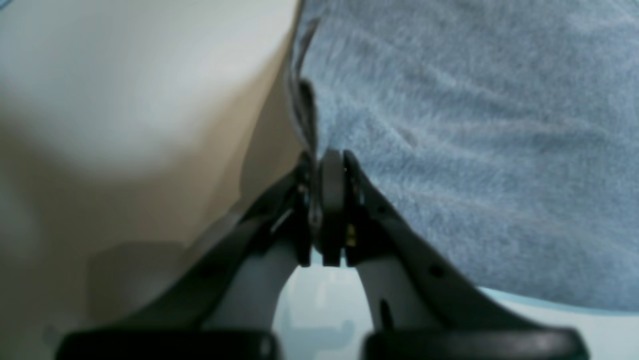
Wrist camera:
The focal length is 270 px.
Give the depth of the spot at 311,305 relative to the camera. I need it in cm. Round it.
16
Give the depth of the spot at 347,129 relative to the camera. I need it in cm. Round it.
15
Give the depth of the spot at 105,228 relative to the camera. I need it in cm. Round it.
16
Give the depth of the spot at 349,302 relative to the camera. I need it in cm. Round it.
16
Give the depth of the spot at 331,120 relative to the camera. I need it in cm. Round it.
15
